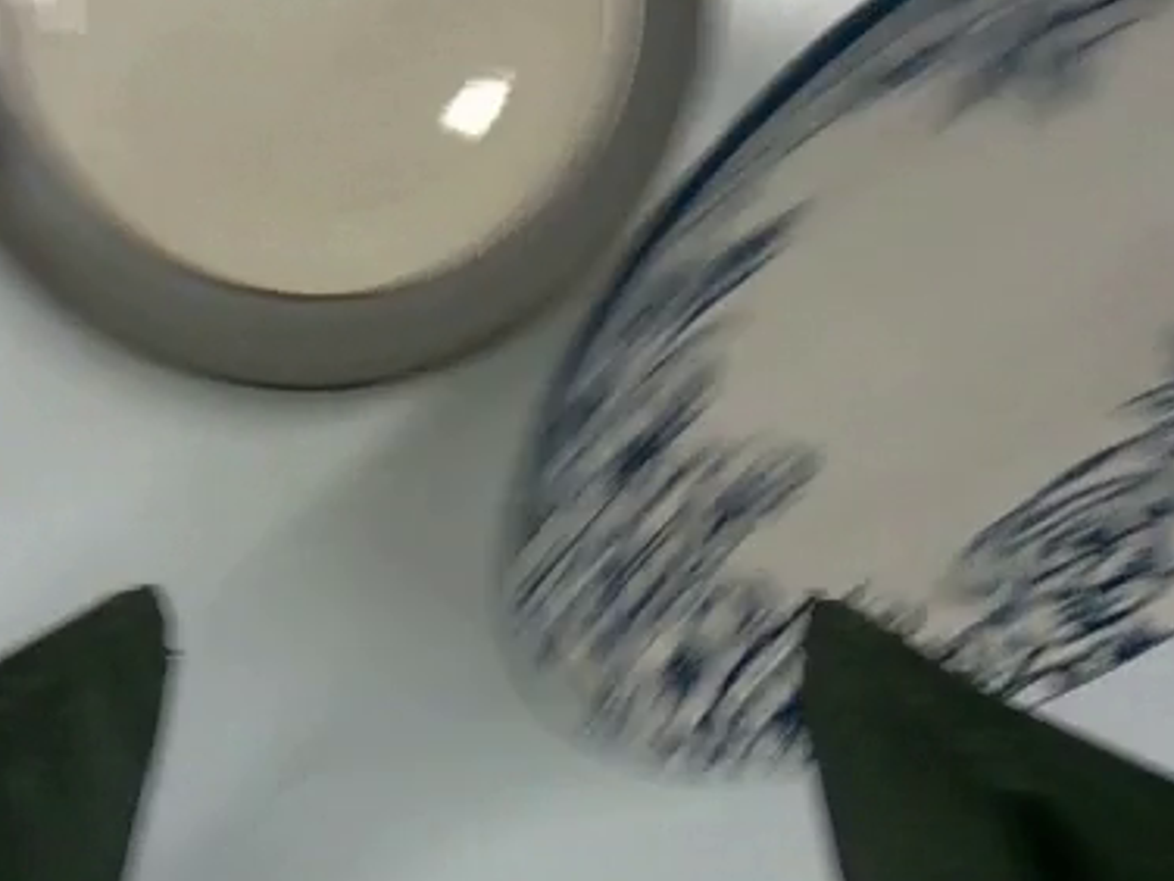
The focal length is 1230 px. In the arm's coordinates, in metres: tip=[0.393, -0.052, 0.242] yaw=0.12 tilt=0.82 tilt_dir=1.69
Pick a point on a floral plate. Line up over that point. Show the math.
Floral plate: pixel (1091, 410)
Spot straight below the gripper: (513, 496)
Error right in the image ≈ 0.114 m
Error up in the image ≈ 0.026 m
Image right, in the arm's axes = (cos(yaw), sin(yaw)) = (cos(0.12), sin(0.12)) = (0.993, 0.120)
Image up, in the arm's axes = (-sin(yaw), cos(yaw)) = (-0.120, 0.993)
Move = error right * image right + error up * image up = 0.114 * (0.993, 0.120) + 0.026 * (-0.120, 0.993) = (0.110, 0.039) m
Target = tip + move = (0.393, -0.052) + (0.110, 0.039) = (0.503, -0.013) m
Distance to move = sqrt(0.110^2 + 0.039^2) = 0.117 m
Already lined up (within 0.02 m)? 0.117 >= 0.02, so no
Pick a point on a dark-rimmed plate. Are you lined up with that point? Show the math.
Dark-rimmed plate: pixel (295, 35)
Spot straight below the gripper: (513, 496)
Error right in the image ≈ -0.062 m
Error up in the image ≈ 0.135 m
Image right, in the arm's axes = (cos(yaw), sin(yaw)) = (cos(0.12), sin(0.12)) = (0.993, 0.120)
Image up, in the arm's axes = (-sin(yaw), cos(yaw)) = (-0.120, 0.993)
Move = error right * image right + error up * image up = -0.062 * (0.993, 0.120) + 0.135 * (-0.120, 0.993) = (-0.078, 0.127) m
Target = tip + move = (0.393, -0.052) + (-0.078, 0.127) = (0.315, 0.075) m
Distance to move = sqrt((-0.078)^2 + 0.127^2) = 0.149 m
Lined up (within 0.02 m)? 0.149 >= 0.02, so no
